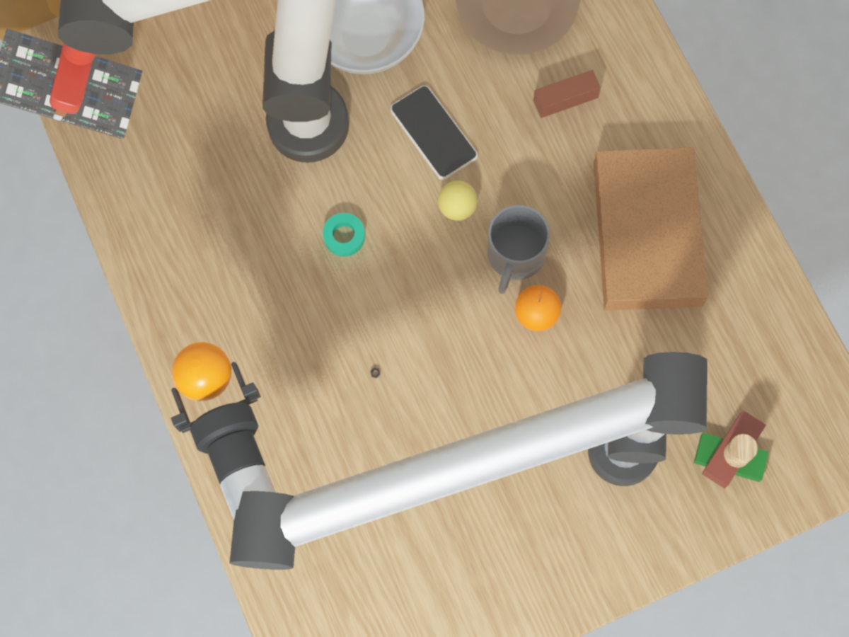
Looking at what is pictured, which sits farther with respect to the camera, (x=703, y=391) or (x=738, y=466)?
(x=738, y=466)

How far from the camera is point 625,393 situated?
1.66 metres

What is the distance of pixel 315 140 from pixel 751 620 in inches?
54.97

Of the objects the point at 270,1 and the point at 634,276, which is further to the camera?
the point at 270,1

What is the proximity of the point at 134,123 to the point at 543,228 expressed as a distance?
62.9cm

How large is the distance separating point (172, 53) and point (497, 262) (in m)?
0.60

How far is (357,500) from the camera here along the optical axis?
1650 millimetres

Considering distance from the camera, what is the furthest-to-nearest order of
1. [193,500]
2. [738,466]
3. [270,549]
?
[193,500]
[738,466]
[270,549]

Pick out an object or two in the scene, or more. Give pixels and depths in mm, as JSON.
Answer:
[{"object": "ball", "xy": [457, 200], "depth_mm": 2065}, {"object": "phone", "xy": [434, 132], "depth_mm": 2145}]

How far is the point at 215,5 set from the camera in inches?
87.33

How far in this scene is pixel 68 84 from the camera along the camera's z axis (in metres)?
1.92

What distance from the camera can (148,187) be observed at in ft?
7.01

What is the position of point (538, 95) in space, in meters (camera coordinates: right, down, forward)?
(0.166, -0.324, 2.128)

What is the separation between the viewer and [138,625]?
2.90 metres

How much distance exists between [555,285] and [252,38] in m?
0.59

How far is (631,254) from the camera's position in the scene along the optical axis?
2.05 meters

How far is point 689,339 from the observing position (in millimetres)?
2060

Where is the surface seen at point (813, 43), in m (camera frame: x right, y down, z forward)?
(0.858, -0.606, 3.225)
